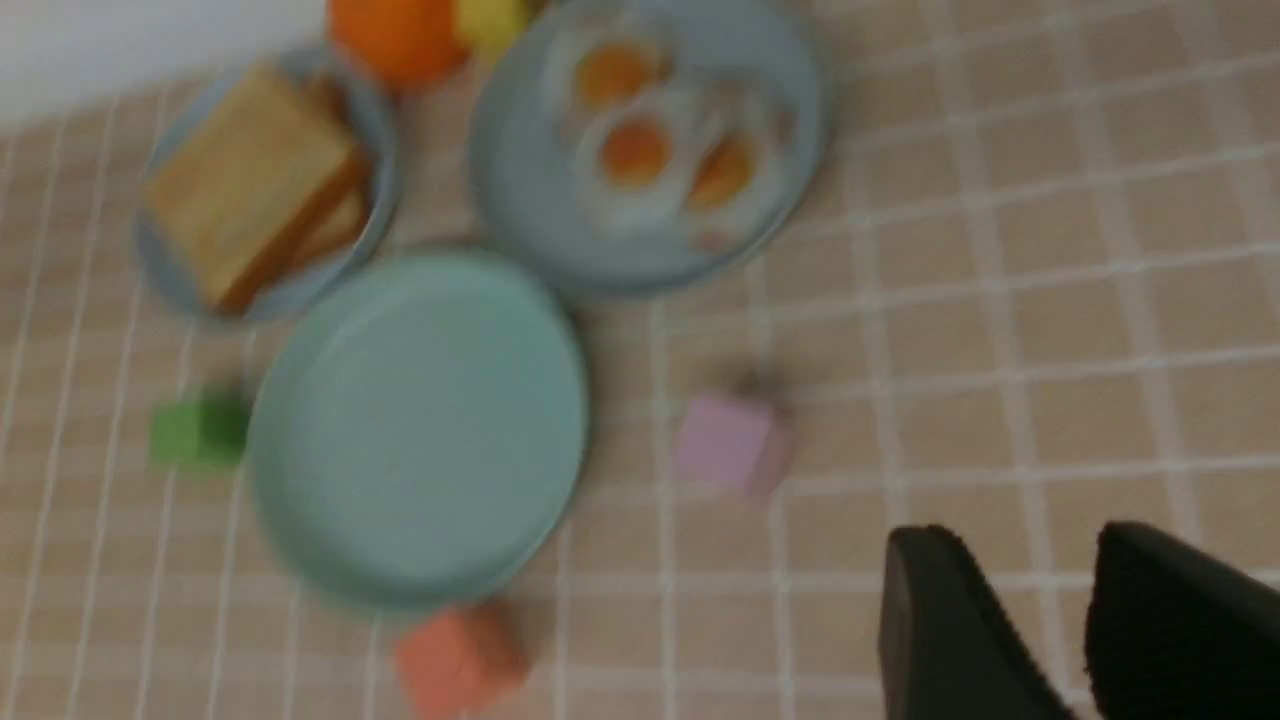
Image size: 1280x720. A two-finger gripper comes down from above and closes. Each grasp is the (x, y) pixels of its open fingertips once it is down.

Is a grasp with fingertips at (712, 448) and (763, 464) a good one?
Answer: No

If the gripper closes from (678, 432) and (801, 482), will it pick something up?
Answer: Yes

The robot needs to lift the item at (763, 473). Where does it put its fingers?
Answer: [[695, 537], [772, 374]]

